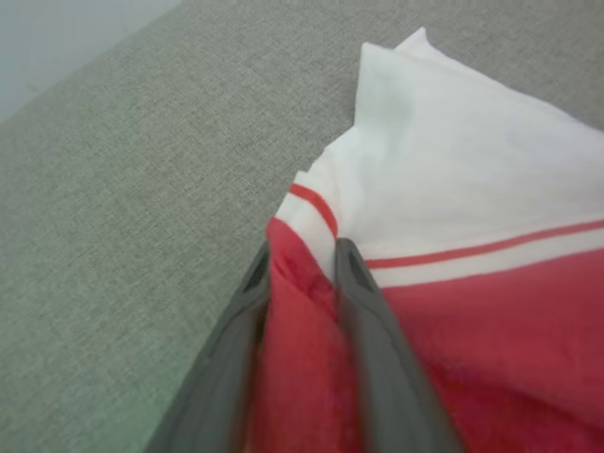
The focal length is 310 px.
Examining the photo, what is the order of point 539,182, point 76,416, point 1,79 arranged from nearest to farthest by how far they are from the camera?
1. point 76,416
2. point 539,182
3. point 1,79

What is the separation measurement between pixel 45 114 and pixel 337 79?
0.451 feet

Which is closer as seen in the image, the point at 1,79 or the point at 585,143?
the point at 585,143

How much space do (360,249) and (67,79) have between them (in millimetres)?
167

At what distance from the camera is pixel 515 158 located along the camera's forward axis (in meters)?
0.12

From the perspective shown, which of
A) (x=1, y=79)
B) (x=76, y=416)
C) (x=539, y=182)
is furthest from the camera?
(x=1, y=79)

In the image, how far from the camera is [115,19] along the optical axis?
0.570ft

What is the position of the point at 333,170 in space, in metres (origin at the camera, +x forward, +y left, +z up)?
(0.122, -0.013, 0.022)

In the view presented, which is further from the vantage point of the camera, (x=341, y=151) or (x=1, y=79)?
(x=1, y=79)

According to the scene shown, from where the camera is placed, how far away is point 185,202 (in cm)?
11.4

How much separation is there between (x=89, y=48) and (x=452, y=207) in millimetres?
209

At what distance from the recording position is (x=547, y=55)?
13.3cm

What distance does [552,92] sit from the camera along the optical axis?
0.12 metres

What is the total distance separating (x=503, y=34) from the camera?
139 mm

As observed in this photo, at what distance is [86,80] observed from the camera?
14.9 cm

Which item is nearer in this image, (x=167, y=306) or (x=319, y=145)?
(x=167, y=306)

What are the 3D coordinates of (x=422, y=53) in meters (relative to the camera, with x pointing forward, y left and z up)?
(0.136, -0.053, 0.076)

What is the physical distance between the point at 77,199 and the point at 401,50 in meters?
0.15

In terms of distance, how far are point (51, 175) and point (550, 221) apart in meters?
0.20

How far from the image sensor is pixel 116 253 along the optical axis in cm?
10.8

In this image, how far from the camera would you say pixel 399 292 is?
104 mm

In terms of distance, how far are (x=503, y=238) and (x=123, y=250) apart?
137 mm

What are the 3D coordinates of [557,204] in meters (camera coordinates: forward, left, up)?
(0.111, -0.095, 0.008)
